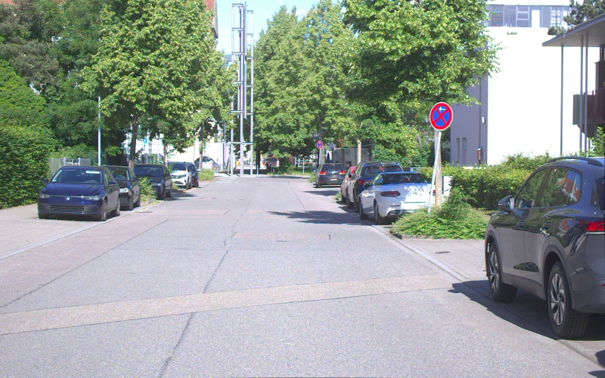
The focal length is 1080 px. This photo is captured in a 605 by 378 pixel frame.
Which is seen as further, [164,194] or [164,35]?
[164,194]

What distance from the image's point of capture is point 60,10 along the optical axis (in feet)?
186

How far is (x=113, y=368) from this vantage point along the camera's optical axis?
27.2ft

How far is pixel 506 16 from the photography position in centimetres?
2410

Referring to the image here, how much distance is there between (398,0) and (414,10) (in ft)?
2.19

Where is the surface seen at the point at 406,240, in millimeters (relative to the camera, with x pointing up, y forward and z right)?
(-1170, 22918, 2252)

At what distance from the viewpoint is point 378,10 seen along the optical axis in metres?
23.7

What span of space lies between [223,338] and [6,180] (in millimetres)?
24258

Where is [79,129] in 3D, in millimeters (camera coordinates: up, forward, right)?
(2752, 53444, -10938)

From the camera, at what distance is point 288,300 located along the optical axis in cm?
1237

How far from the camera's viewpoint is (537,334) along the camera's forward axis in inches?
411

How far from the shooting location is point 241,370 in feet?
26.6

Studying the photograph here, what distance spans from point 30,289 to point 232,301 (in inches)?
112

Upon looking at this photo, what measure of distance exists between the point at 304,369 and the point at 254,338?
1506 mm

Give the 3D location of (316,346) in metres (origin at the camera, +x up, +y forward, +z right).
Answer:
(-1.39, 9.37, 0.14)

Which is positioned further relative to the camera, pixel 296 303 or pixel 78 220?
pixel 78 220

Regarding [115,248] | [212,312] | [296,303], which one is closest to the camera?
[212,312]

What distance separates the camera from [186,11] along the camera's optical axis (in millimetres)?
39897

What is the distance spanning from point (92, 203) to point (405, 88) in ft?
29.7

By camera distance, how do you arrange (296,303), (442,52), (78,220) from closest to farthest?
1. (296,303)
2. (442,52)
3. (78,220)

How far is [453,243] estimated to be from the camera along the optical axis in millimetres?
21397

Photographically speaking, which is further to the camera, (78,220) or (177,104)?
(177,104)

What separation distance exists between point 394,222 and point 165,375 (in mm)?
21300
